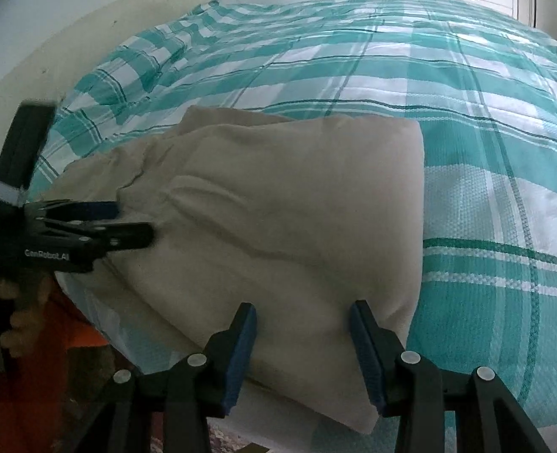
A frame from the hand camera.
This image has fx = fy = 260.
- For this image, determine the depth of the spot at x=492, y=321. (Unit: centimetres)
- Approx. 8.4 cm
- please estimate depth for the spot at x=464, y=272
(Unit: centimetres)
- Approx. 10.7 cm
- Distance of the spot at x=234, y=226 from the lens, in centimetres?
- Approx. 15.3 cm
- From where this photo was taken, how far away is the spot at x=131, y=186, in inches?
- Approx. 10.6 in
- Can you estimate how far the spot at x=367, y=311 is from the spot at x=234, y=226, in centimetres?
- Approx. 9.1 cm
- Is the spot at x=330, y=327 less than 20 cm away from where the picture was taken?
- Yep
